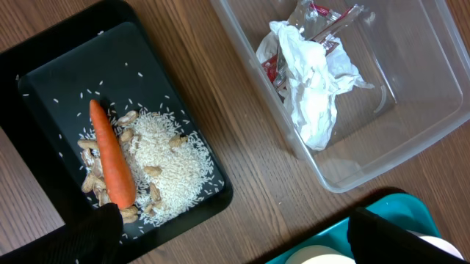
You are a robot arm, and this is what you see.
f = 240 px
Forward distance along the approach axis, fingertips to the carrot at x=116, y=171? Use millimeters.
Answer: 159 mm.
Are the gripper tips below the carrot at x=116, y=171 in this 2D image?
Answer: Yes.
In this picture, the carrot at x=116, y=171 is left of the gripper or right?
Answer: Left.
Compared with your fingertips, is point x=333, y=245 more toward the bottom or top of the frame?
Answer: Bottom.
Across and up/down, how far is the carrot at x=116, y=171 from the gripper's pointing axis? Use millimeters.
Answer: Left by 140 mm, down by 92 mm.
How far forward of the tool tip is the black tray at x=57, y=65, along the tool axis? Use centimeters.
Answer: 22.5 cm.
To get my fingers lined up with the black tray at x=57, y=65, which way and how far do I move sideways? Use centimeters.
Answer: Left by 21.9 cm.
